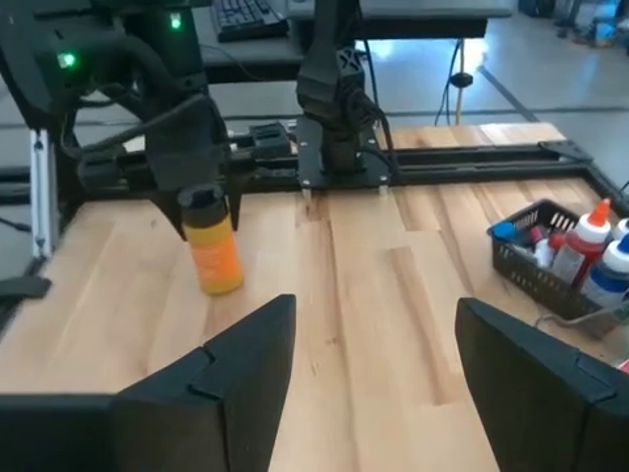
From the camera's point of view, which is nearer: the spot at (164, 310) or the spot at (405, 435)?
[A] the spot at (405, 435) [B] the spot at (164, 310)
[A]
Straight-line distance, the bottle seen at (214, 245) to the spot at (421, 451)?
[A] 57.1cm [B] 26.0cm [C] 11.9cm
[B]
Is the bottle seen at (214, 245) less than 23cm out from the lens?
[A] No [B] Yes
[A]
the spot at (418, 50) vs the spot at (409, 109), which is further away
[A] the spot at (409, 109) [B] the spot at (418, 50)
[B]
